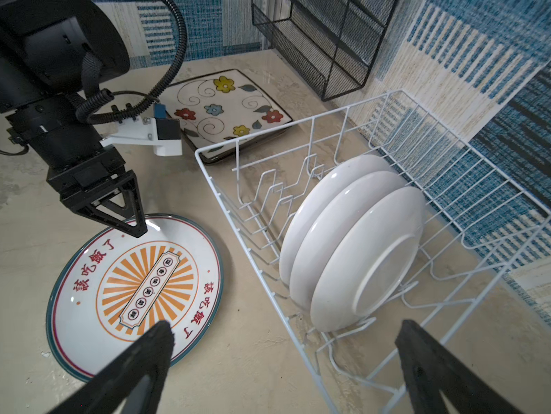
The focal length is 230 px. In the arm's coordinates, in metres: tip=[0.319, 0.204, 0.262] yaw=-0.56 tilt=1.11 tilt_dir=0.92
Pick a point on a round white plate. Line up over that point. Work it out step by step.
Round white plate: at (130, 282)
Going straight down, the gripper lands at: (247, 371)
Error right in the picture ≈ -0.167 m
Error up in the picture ≈ 0.093 m
Picture right, in the arm's axes = (cos(yaw), sin(yaw)) = (cos(-0.56), sin(-0.56)) = (0.847, -0.531)
Picture up, in the arm's axes = (-sin(yaw), cos(yaw)) = (0.531, 0.847)
Move = error right * picture right + error up * picture up = -0.167 * (0.847, -0.531) + 0.093 * (0.531, 0.847) = (-0.092, 0.167) m
Target = tip + move = (0.319, 0.204) + (-0.092, 0.167) = (0.227, 0.371) m
Distance to move = sqrt((-0.092)^2 + 0.167^2) = 0.191 m
Already lined up (within 0.02 m)? 0.191 >= 0.02, so no
